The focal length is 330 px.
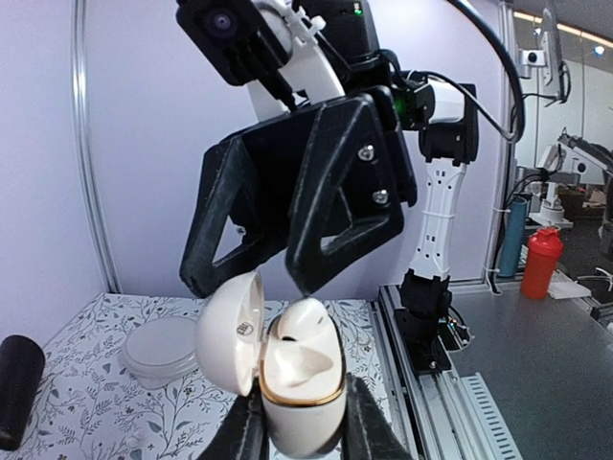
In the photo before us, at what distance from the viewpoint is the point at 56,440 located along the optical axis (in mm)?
324

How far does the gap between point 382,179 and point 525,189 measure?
729 millimetres

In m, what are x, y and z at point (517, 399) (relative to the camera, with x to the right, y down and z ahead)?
(0.341, 0.276, 0.392)

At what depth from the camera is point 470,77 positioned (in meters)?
0.611

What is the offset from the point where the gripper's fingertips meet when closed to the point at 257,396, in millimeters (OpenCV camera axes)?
(-13, -6, -15)

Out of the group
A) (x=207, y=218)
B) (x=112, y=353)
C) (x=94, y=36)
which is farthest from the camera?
(x=94, y=36)

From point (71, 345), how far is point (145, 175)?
1.417 feet

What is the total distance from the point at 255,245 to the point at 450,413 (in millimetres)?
433

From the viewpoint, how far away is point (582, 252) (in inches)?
100.07

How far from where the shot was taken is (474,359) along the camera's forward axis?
1.641 ft

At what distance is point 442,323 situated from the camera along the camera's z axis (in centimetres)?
60.3

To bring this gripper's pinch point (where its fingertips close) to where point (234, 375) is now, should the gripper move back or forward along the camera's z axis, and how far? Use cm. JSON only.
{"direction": "back", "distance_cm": 2.8}

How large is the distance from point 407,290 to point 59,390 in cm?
65.2

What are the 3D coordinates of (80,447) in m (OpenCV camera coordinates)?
(-0.327, 0.325, 0.325)

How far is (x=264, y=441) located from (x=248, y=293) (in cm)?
4.2

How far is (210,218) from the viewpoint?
0.426 feet

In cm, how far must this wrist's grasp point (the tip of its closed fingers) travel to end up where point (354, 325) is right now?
57.8

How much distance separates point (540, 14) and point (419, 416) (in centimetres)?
80.6

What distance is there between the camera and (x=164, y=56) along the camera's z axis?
2.068 ft

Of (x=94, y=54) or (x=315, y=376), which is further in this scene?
(x=94, y=54)

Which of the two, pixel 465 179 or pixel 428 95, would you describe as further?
pixel 465 179

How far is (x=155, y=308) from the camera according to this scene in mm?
711

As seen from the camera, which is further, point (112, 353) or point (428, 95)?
point (112, 353)

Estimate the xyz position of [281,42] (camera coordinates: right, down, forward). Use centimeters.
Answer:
(-1.0, -8.0, 12.7)

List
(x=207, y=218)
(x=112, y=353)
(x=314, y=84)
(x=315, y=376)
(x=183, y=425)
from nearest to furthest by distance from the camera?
(x=315, y=376) → (x=207, y=218) → (x=314, y=84) → (x=183, y=425) → (x=112, y=353)

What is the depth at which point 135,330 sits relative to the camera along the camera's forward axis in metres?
0.581

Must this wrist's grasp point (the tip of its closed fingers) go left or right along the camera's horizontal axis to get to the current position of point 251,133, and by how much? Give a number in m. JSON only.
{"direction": "left", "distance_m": 0.026}
